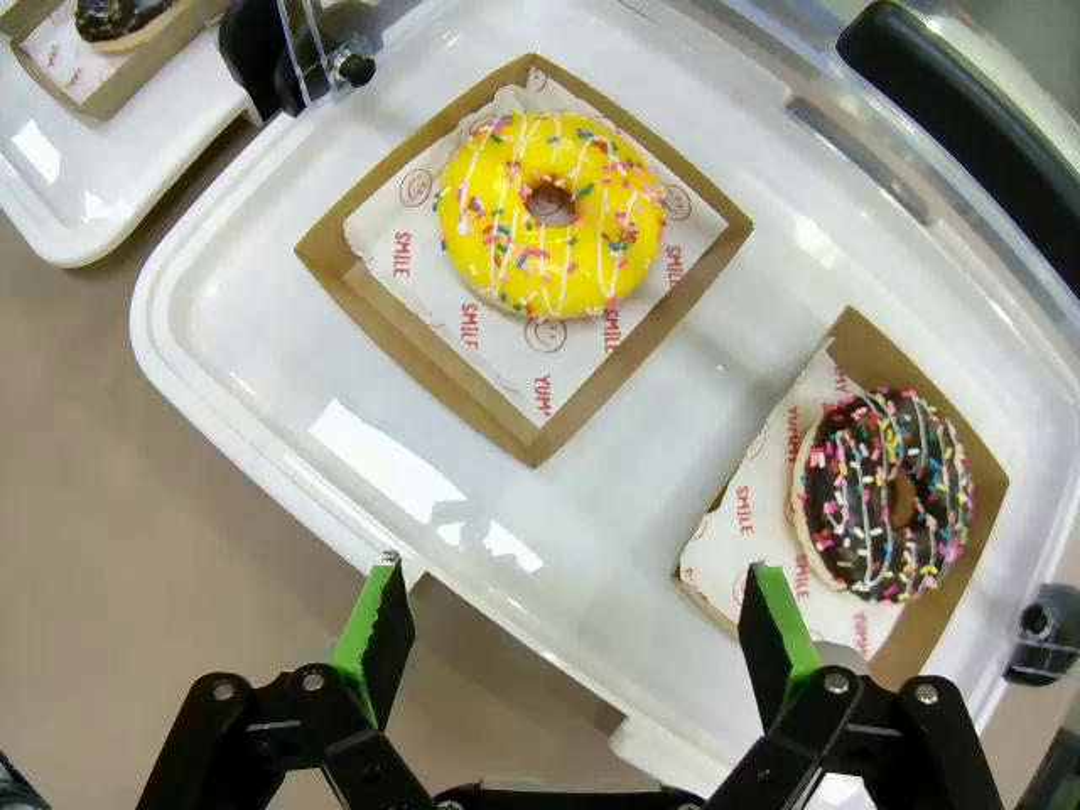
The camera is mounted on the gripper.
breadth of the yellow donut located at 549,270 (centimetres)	9
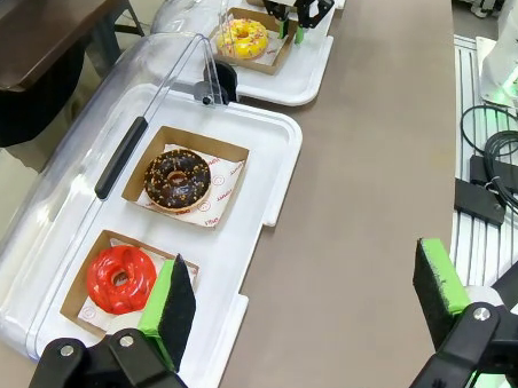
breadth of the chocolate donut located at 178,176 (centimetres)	9
